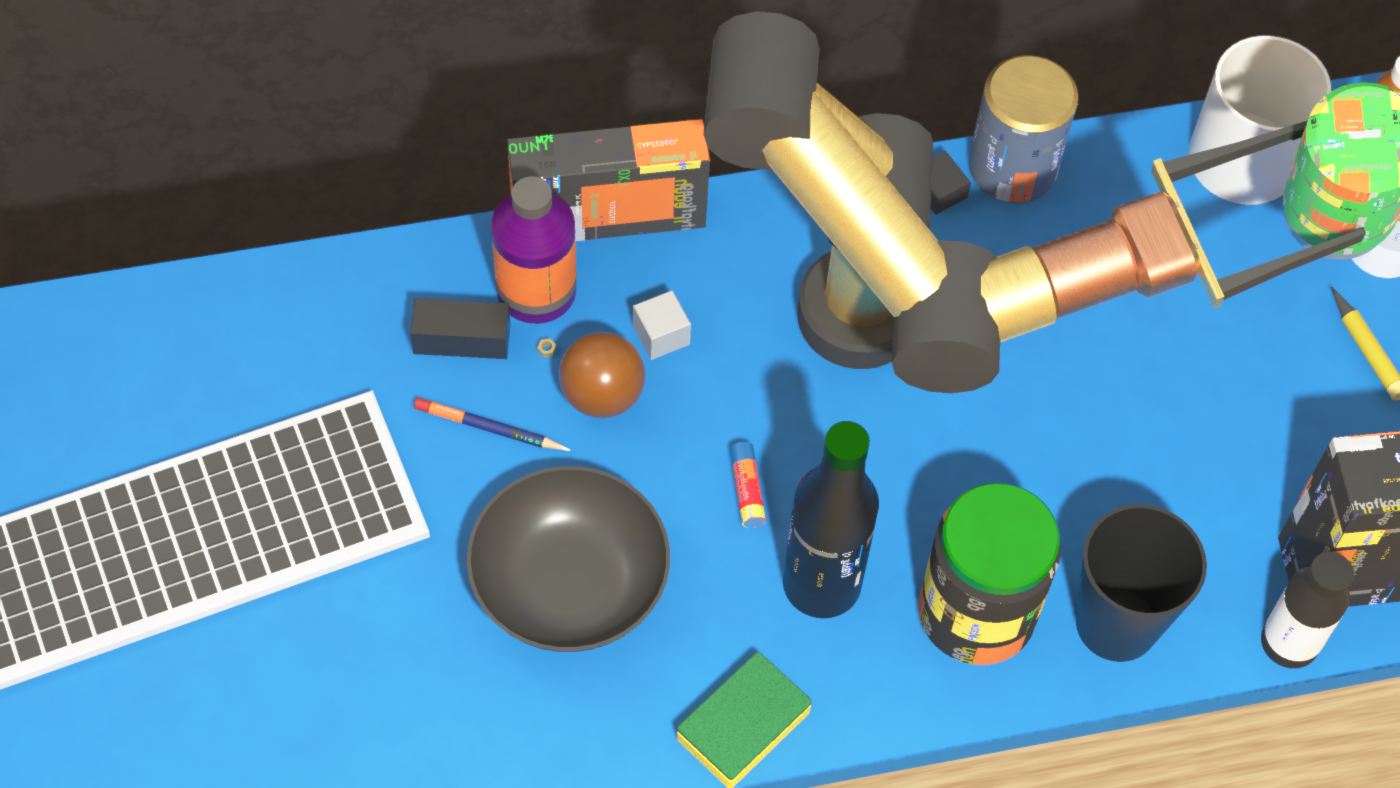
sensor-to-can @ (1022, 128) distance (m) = 2.0
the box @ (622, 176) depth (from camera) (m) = 2.0
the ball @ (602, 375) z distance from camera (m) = 1.9
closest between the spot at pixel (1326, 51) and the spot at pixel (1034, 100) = spot at pixel (1034, 100)
